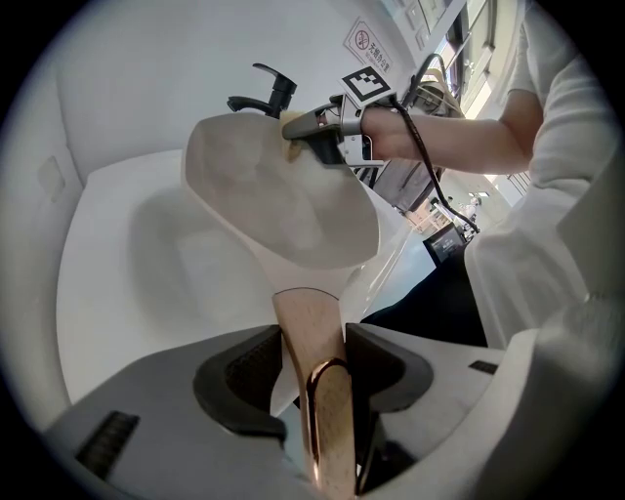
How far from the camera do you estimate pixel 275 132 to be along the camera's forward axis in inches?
9.26

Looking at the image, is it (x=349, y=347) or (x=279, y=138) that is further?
(x=279, y=138)

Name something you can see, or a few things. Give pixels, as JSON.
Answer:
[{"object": "pan", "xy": [284, 194]}, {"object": "handle", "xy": [328, 430]}]

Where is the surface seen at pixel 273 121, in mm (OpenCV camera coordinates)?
(-76, -245, 221)

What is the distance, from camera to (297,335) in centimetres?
8.1

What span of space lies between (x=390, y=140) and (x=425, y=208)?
3.887 metres

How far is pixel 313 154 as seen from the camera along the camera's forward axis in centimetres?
26.6

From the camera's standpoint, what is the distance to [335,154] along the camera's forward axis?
236 millimetres

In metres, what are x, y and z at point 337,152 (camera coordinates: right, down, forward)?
(0.041, -0.175, 0.232)

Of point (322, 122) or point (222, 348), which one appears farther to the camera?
point (322, 122)

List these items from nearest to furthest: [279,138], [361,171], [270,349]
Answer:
[270,349], [279,138], [361,171]

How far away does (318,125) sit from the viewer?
0.616 feet

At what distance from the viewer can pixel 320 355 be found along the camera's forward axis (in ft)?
0.252

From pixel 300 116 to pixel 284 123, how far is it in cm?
3.8

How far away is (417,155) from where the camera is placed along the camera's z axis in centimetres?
16.2

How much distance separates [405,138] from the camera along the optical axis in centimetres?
15.3

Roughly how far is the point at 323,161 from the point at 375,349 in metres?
0.296

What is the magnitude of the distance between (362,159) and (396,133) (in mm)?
63
